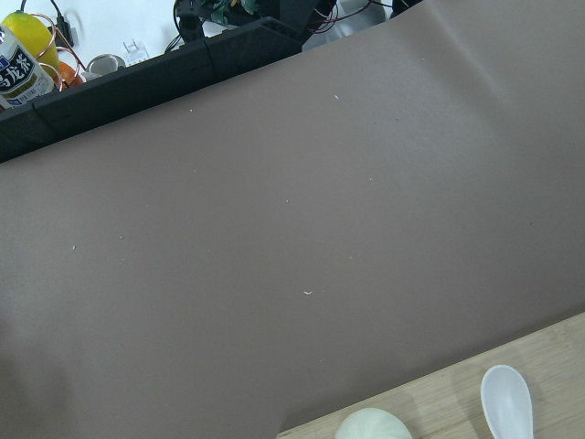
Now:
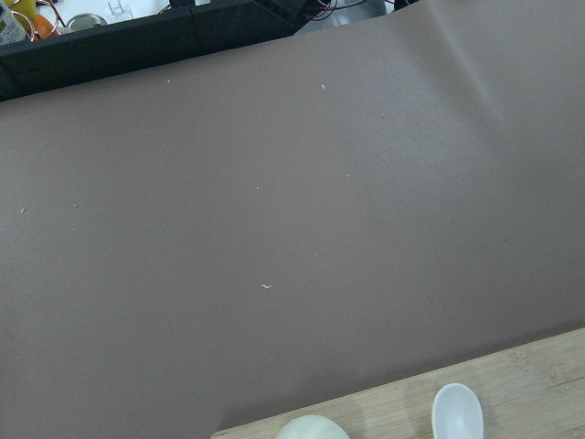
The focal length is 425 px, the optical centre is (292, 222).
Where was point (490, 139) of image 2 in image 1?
[503, 128]
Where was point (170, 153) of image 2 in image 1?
[201, 178]
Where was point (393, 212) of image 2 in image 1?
[419, 209]
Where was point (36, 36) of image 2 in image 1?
[63, 83]
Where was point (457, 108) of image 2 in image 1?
[467, 102]
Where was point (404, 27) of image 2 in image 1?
[406, 30]
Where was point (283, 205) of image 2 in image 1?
[313, 214]
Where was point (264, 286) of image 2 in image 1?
[305, 293]
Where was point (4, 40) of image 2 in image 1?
[36, 91]
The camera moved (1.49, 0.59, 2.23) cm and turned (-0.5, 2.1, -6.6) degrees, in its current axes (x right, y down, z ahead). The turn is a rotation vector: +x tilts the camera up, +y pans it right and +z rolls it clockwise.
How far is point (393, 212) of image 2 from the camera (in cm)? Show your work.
Match in image 1: (419, 209)
Lens distortion: small
With the camera's turn undone = (419, 209) rotated by (0.5, -2.1, 6.6) degrees = (403, 219)
Parallax in x = 403 - 393 = 10 px
Pixels from centre = 403 - 292 = 111 px
Depth = (focal length * move right - pixels from centre * move ahead) / parallax = (425 * 1.49 - 111 * 2.23) / 10 = (633.25 - 247.53) / 10 = 385.72 / 10 = 38.6 cm
